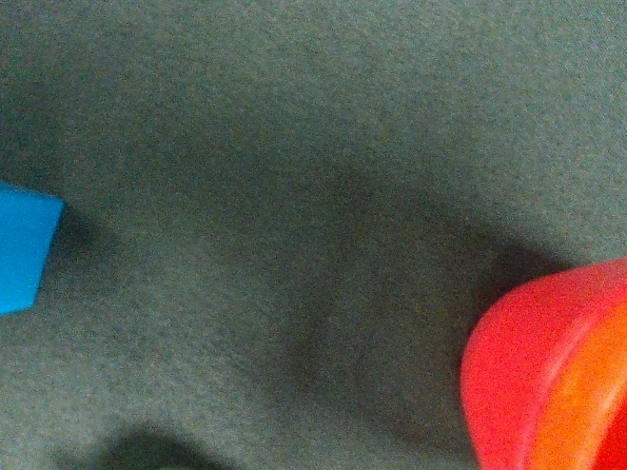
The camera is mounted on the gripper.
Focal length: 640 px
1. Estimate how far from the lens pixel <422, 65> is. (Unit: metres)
about 0.174 metres
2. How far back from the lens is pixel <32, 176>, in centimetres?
about 17.7 centimetres
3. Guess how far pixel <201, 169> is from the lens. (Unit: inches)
about 6.9 inches
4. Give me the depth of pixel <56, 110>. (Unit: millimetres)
about 177 millimetres
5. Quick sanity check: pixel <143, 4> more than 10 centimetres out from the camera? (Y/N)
Y
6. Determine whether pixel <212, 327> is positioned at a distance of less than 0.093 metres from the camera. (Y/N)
N
